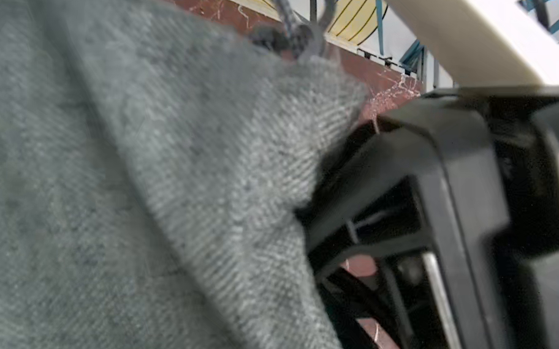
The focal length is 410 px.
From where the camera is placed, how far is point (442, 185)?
7.9cm

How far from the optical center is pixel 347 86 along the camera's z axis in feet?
0.285

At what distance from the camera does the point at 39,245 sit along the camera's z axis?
0.088 meters

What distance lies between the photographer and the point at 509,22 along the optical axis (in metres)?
0.086

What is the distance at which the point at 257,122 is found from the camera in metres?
0.078
